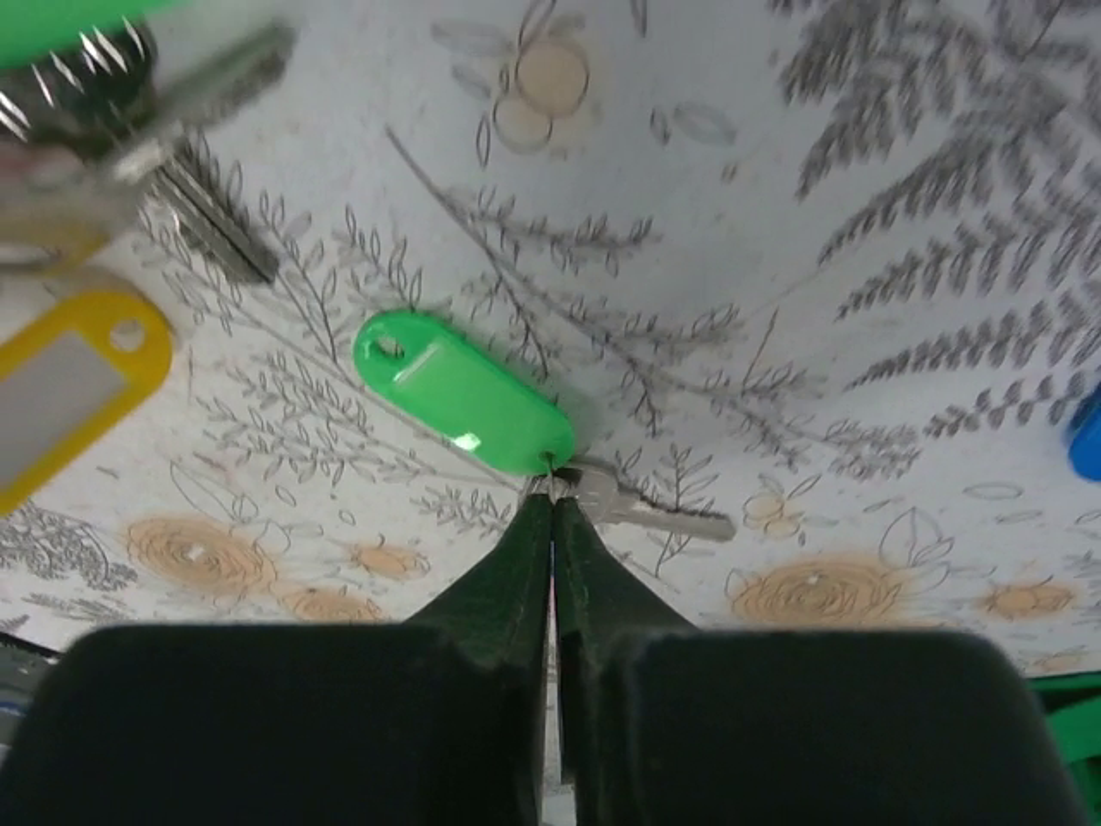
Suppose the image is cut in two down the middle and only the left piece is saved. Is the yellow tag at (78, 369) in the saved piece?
yes
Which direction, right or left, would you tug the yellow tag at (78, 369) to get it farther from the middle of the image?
left
